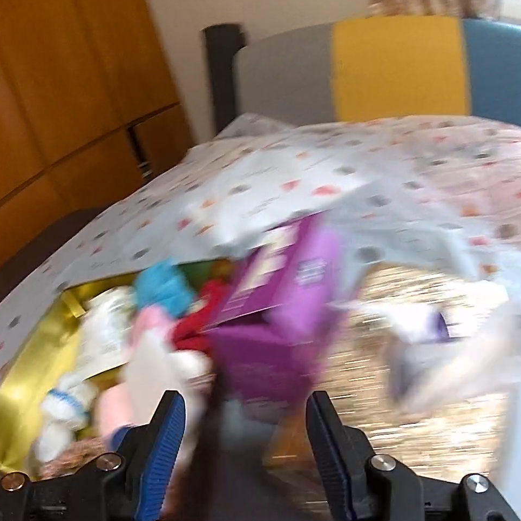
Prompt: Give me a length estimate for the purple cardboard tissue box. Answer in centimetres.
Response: roughly 13.4 centimeters

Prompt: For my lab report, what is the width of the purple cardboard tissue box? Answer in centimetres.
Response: roughly 6.9 centimeters

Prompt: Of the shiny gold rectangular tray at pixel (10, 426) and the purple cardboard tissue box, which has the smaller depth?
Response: the purple cardboard tissue box

